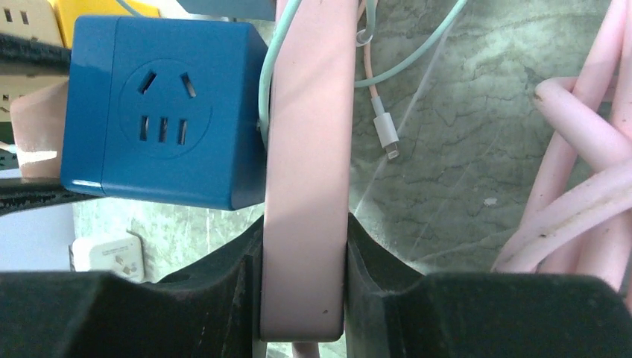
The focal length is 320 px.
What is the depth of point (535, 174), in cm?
11.5
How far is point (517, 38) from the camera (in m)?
0.11
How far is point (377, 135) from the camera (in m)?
0.16
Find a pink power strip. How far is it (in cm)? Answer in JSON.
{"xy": [312, 85], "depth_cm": 10.4}
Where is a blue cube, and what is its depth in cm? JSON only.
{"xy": [163, 143], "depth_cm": 9.8}
